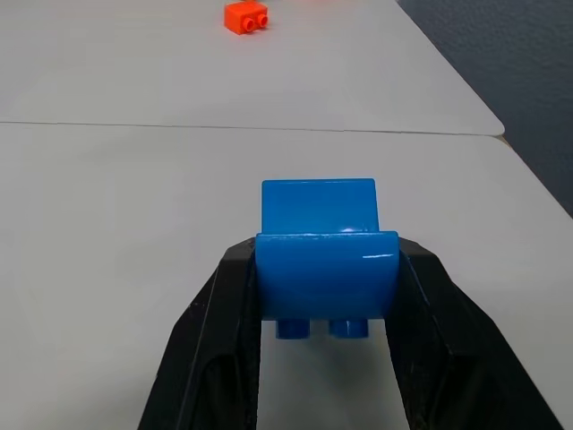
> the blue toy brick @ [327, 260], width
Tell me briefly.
That'd be about 1.2 inches.
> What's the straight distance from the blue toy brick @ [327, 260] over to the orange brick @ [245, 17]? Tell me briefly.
12.1 inches or so.
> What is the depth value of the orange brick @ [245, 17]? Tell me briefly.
The camera is 12.4 inches from the orange brick @ [245, 17].
